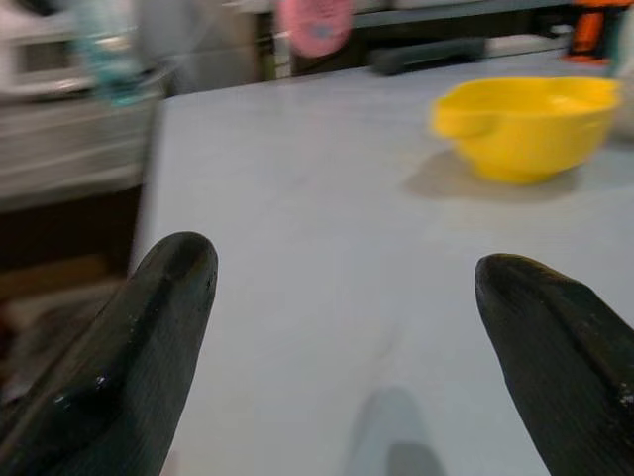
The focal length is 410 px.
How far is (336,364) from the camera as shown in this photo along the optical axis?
17.2 cm

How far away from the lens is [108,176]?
1.264 ft

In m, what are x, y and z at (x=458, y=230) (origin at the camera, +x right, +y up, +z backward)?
(0.088, 0.005, -0.255)

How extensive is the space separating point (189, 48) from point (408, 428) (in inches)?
37.05

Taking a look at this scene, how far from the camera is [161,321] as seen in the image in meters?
0.067

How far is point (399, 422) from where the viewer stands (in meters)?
0.148

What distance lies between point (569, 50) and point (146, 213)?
67.6 centimetres

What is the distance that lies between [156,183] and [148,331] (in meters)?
0.321

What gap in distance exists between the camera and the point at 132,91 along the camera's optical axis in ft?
1.979

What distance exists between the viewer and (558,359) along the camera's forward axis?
6.8cm

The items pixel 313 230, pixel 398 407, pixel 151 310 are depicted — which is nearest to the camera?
pixel 151 310

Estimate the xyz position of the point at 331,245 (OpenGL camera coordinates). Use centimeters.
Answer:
(0.7, -0.4, -25.2)

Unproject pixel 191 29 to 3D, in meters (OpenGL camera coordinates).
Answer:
(-0.278, 0.455, -0.868)

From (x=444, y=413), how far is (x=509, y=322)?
0.080 m

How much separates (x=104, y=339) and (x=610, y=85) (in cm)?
33.4

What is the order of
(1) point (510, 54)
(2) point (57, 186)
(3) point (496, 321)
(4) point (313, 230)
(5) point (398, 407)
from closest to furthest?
(3) point (496, 321)
(5) point (398, 407)
(4) point (313, 230)
(2) point (57, 186)
(1) point (510, 54)

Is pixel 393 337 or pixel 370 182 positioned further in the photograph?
pixel 370 182

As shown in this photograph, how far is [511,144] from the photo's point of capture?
0.803 ft

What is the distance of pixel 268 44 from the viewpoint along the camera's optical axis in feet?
2.280

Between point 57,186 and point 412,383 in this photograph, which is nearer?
point 412,383

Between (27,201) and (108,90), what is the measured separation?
0.955ft

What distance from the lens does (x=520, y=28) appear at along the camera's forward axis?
80.2 cm

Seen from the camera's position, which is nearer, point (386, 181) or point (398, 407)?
point (398, 407)
